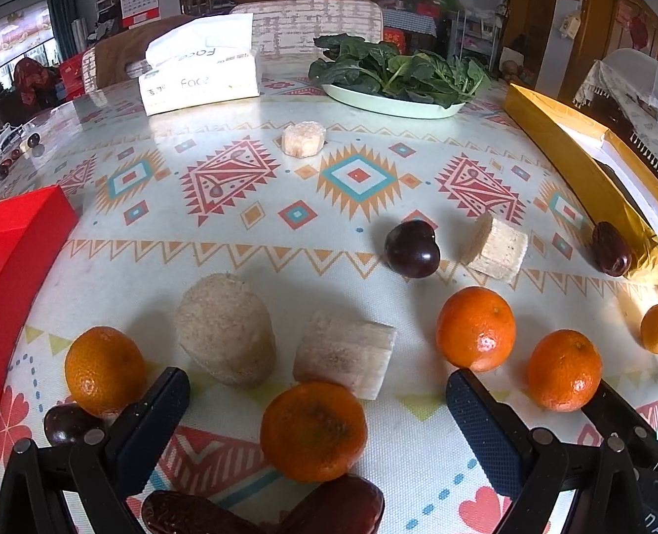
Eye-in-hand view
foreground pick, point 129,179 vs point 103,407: point 103,407
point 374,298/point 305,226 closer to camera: point 374,298
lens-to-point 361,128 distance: 0.249 m
